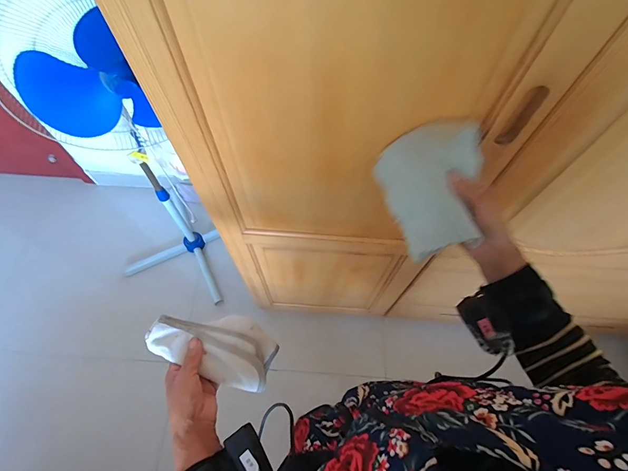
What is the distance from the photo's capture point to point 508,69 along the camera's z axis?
0.382 meters

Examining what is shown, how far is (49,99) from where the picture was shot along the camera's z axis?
64.7 centimetres

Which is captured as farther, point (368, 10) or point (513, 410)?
point (368, 10)

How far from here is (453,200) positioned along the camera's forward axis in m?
0.417

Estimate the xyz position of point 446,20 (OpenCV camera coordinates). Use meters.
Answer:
(0.126, -0.205, 0.334)

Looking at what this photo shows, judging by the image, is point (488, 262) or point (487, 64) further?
point (488, 262)

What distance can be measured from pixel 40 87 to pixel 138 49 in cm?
39.9

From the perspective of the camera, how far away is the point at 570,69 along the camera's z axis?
0.383 metres

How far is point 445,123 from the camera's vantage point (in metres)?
0.413

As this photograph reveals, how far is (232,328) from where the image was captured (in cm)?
51.1

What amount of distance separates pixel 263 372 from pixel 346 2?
0.457 metres

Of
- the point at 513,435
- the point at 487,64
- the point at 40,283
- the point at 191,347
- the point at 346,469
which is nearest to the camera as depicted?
the point at 513,435

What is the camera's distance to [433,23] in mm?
337

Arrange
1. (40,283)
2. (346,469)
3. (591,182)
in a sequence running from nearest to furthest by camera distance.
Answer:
(346,469)
(591,182)
(40,283)

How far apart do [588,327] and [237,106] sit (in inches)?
61.91

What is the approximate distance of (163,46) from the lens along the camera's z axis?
0.371m

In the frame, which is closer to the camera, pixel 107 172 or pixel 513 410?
pixel 513 410

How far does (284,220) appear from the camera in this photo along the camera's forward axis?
0.729 m

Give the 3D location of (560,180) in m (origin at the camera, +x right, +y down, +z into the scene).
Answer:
(0.482, -0.107, 0.686)

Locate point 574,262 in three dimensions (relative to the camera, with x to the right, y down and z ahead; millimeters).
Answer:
(589, 62, 793)

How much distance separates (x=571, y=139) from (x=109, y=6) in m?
0.564

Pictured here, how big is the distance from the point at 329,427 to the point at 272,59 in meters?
0.444

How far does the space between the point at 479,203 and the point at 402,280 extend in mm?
611
